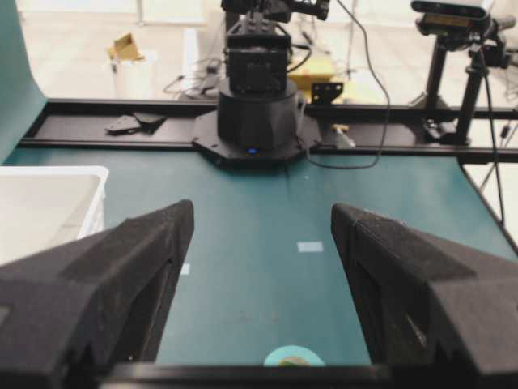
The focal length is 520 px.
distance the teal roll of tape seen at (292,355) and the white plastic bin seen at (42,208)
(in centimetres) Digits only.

30.1

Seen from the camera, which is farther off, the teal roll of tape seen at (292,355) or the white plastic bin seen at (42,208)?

white plastic bin

